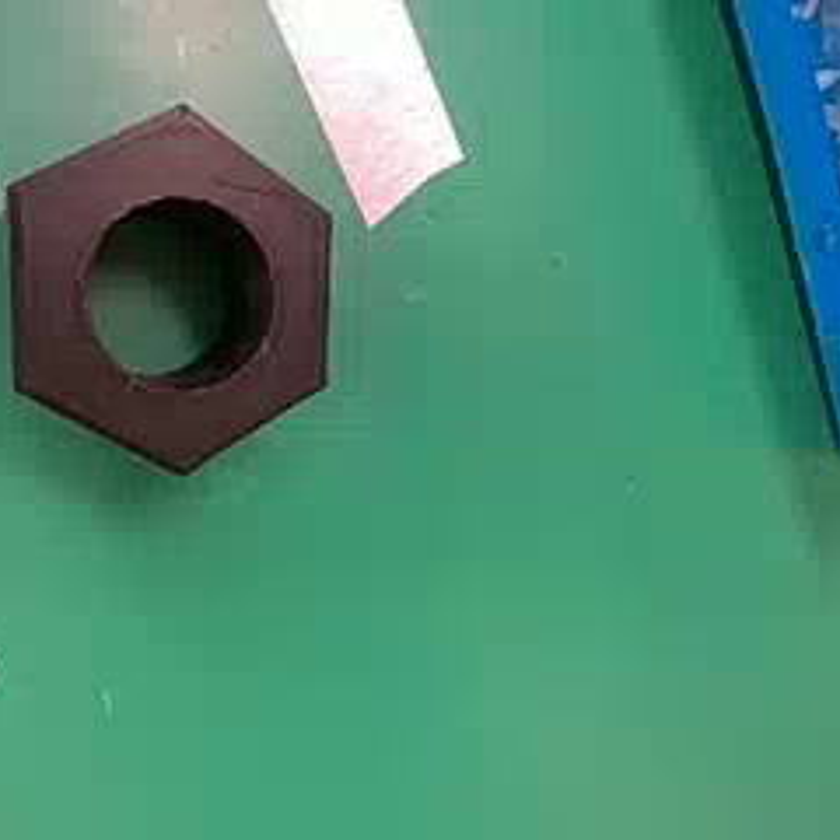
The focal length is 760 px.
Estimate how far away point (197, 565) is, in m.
0.27
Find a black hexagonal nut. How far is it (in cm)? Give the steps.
Pixel: (173, 166)
Opposite edges: (171, 113), (171, 467)
Size in the image = 467 - 113 = 354 px
True size ≈ 9.3 cm
Depth = focal length · true size / size in the image = 760 · 9.3 / 354 = 20.0 cm
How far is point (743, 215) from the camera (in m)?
0.35
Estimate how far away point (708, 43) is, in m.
0.33
